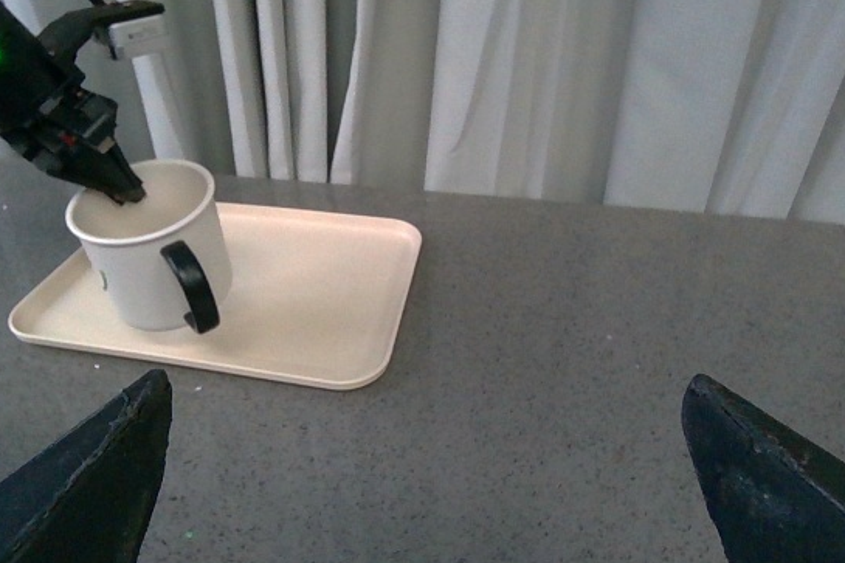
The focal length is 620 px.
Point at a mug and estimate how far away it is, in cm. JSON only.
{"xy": [157, 253], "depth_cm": 40.9}
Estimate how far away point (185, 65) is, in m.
0.687
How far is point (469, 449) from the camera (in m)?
0.386
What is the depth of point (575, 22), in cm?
55.5
